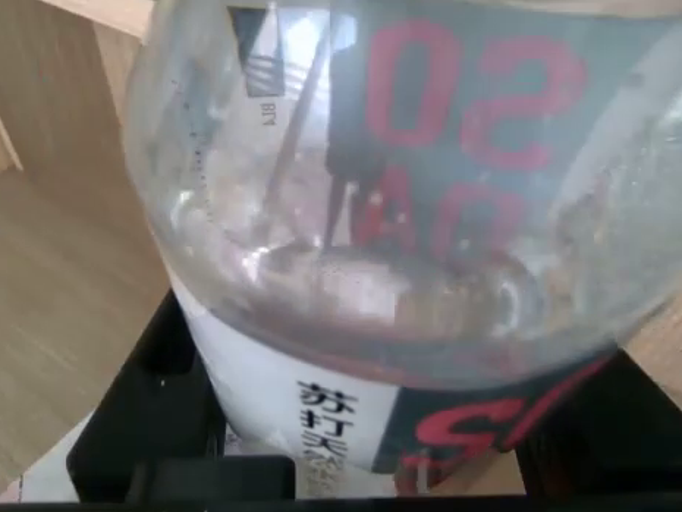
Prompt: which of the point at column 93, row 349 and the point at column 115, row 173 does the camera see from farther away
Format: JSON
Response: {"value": "point at column 115, row 173"}

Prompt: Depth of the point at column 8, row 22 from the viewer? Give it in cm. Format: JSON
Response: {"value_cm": 46.5}

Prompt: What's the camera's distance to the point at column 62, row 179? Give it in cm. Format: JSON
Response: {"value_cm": 50.9}

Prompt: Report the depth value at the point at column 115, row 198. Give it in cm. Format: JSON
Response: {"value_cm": 49.6}

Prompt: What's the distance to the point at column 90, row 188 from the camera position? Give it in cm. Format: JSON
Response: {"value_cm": 50.5}

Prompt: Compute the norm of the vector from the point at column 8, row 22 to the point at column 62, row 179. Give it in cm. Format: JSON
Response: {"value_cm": 16.6}

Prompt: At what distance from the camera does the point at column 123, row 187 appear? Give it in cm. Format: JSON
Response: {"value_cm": 51.0}

